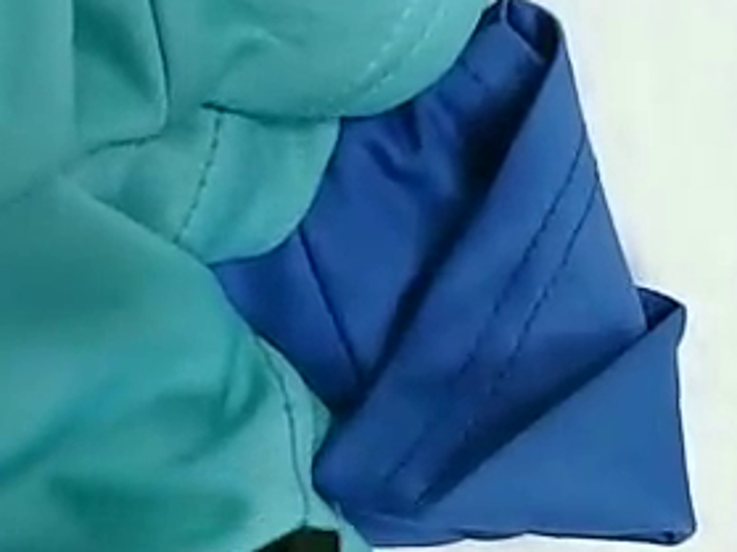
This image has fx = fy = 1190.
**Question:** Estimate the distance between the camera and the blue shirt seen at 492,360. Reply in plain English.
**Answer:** Relative to the camera, the blue shirt seen at 492,360 sits at a depth of 19.0 cm.

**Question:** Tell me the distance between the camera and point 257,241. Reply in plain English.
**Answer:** The camera sees point 257,241 at a depth of 19.2 cm.

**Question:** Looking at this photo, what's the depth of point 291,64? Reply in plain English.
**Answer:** Point 291,64 sits 17.6 cm from the camera.

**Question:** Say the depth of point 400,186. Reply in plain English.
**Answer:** In this image, the depth of point 400,186 is roughly 19.6 cm.

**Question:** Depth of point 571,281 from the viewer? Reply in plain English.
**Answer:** The distance from the camera to point 571,281 is 19.2 cm.

